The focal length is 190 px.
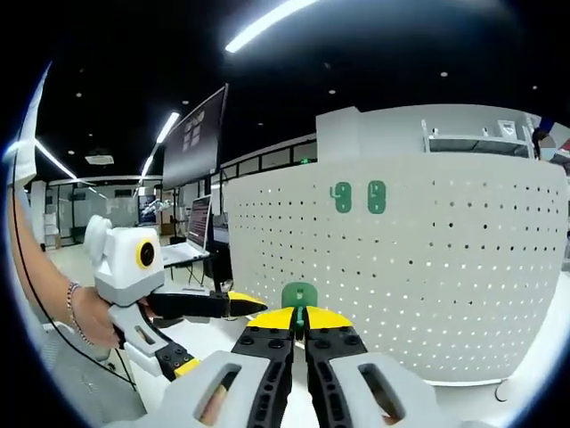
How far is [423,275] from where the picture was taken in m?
0.199

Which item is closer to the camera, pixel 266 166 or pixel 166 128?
pixel 166 128

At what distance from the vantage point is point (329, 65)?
1727 mm

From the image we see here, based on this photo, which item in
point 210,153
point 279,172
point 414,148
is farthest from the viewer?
point 414,148

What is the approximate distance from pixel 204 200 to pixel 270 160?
3.834 meters

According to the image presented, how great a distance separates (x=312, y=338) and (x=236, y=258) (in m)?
0.428

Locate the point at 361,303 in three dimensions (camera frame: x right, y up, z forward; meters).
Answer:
(0.102, -0.131, 0.259)

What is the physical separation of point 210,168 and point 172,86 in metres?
2.481

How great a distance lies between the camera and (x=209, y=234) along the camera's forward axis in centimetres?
88.4

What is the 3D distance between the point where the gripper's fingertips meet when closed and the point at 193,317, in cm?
14.6

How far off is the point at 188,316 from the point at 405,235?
0.282 metres

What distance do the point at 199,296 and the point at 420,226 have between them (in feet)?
0.901

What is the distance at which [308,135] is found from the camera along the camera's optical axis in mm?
3556

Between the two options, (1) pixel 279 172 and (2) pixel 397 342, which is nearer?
(2) pixel 397 342

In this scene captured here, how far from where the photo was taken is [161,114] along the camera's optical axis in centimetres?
229.2

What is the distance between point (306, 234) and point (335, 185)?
9.5 cm

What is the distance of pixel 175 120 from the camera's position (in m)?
2.334

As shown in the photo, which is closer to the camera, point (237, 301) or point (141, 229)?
point (141, 229)

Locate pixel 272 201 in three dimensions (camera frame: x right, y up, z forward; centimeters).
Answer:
(-4.3, 3.5, 36.2)

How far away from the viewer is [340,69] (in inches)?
70.33

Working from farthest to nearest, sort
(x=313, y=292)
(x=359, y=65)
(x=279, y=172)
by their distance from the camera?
(x=359, y=65) > (x=279, y=172) > (x=313, y=292)

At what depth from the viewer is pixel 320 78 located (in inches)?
79.22

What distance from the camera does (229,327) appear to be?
0.408m

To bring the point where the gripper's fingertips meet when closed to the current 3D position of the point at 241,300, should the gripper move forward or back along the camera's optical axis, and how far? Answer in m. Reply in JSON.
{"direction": "forward", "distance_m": 0.065}

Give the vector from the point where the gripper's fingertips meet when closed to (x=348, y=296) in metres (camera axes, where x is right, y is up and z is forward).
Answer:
(0.073, -0.067, 0.145)

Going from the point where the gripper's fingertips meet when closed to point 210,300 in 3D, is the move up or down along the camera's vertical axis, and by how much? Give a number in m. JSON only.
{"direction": "down", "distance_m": 0.033}

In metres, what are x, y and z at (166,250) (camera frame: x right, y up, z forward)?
(-0.633, -0.152, 0.763)
